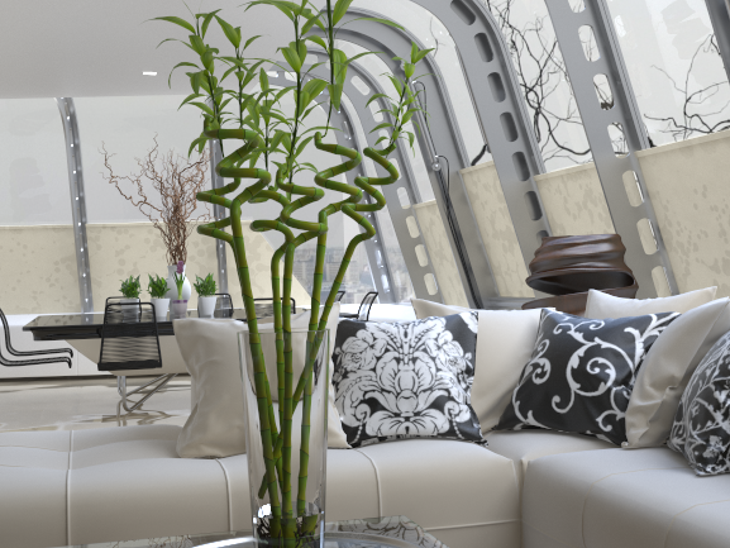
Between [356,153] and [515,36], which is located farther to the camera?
[515,36]

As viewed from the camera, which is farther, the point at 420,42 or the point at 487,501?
the point at 420,42

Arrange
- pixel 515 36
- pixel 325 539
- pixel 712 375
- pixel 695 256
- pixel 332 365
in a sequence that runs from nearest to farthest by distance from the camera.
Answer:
pixel 325 539
pixel 712 375
pixel 332 365
pixel 695 256
pixel 515 36

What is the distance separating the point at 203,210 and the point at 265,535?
10528mm

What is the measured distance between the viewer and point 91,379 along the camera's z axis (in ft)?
41.4

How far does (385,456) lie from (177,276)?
659 cm

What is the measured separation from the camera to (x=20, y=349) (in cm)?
1249

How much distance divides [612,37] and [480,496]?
372cm

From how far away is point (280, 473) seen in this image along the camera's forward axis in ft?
7.80

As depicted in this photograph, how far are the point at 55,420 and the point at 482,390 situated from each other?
18.4 feet

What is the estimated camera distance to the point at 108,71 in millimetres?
9853

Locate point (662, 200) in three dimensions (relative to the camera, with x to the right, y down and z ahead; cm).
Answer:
(171, -42, 637)

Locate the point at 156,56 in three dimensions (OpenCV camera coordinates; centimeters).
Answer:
(-171, -179, 923)

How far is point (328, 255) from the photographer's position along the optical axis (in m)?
12.9

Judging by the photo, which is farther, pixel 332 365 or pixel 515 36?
pixel 515 36

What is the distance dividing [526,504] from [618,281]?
2598 millimetres

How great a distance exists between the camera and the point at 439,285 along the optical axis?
36.1 feet

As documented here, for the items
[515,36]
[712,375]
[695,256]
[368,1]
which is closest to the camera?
[712,375]

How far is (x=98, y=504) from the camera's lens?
3.28 m

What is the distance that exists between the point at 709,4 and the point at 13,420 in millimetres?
6327

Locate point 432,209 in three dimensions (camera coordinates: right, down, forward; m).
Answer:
(0.63, -0.60, 10.45)

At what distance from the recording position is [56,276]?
1286 centimetres

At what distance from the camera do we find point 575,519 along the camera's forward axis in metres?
3.18
